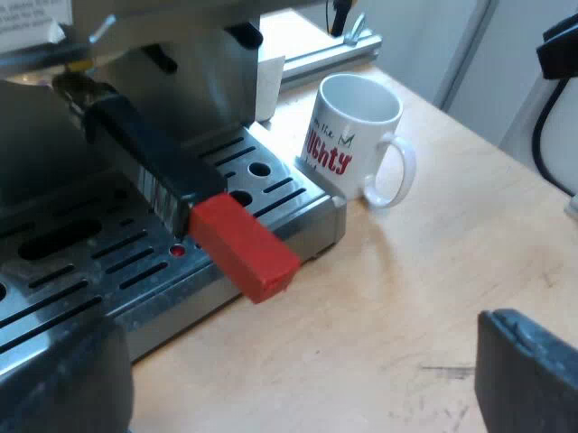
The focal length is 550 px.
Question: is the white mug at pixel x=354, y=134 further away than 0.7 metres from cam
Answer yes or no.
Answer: No.

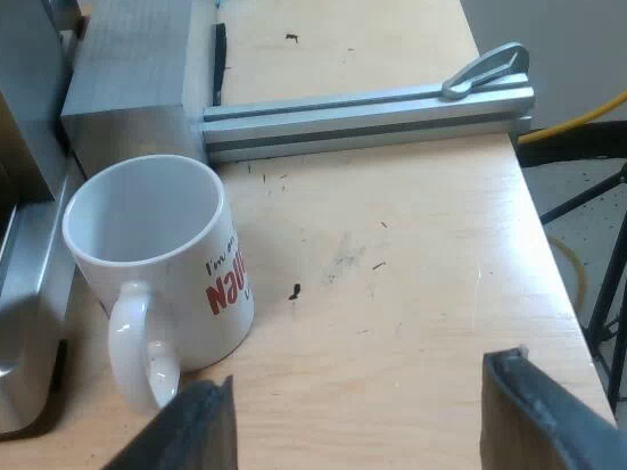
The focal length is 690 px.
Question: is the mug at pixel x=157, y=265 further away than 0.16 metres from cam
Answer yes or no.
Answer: Yes.

